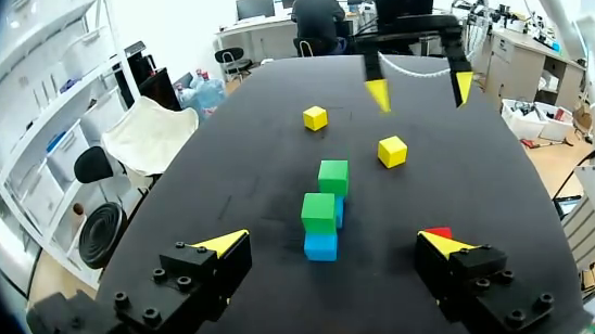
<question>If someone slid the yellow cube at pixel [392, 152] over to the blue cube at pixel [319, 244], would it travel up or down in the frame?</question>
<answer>Down</answer>
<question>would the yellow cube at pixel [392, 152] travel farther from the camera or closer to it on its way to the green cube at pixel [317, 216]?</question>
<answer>Closer</answer>
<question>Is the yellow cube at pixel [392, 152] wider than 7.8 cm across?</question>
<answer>No</answer>
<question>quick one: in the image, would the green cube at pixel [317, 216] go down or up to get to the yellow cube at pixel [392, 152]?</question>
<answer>Up</answer>
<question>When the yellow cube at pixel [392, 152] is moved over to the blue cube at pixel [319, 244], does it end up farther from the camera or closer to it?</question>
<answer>Closer</answer>
